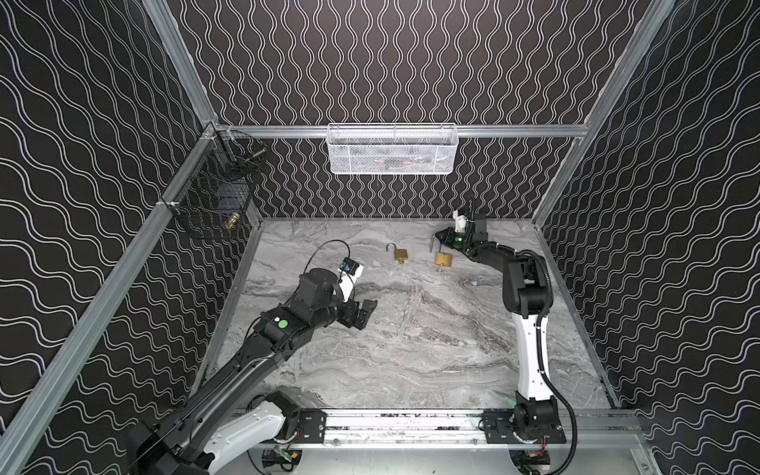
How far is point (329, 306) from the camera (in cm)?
61.8
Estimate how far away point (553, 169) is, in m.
1.086
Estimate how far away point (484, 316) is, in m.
0.961
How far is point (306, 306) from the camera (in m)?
0.548
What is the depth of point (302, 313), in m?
0.554
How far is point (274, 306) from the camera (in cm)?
98.3
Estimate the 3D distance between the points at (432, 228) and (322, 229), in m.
0.447
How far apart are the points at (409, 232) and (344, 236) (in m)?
0.257
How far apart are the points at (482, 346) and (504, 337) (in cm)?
7.9
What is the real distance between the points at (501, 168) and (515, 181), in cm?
8.5
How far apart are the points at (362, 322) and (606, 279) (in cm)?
73.8
